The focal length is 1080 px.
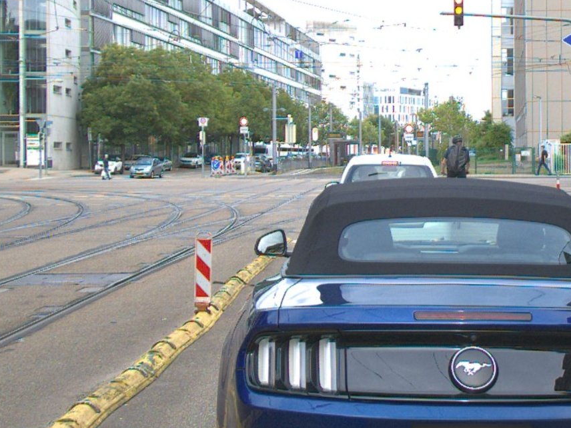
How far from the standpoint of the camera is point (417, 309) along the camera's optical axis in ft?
12.3

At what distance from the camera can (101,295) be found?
12142 millimetres

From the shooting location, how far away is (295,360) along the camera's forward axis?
12.3ft

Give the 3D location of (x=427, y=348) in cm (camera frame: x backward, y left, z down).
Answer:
(-369, -49, 44)

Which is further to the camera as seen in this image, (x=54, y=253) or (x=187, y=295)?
(x=54, y=253)

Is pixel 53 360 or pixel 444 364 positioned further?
pixel 53 360

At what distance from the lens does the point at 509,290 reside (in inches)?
154

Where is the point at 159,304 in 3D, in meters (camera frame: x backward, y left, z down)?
(-11.18, 1.25, 0.86)

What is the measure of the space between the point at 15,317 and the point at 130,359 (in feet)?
8.62

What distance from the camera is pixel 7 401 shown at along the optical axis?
701cm

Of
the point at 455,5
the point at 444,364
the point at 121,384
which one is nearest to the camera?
the point at 444,364

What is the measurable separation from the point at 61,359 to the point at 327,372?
506 centimetres

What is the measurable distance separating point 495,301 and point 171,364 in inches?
179

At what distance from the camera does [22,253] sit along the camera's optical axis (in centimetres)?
1735

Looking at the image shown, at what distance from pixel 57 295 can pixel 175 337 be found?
3640 millimetres

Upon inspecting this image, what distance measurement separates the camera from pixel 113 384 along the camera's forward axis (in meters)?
7.05

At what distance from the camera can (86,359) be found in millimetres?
8429

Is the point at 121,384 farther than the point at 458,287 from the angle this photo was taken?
Yes

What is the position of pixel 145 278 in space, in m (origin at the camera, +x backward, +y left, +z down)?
(-13.56, 1.68, 0.74)

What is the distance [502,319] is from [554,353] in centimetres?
21

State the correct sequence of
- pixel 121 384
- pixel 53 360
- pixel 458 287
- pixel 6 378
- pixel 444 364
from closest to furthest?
pixel 444 364 < pixel 458 287 < pixel 121 384 < pixel 6 378 < pixel 53 360

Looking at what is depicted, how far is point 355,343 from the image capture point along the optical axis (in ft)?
12.0

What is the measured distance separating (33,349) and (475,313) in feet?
19.5
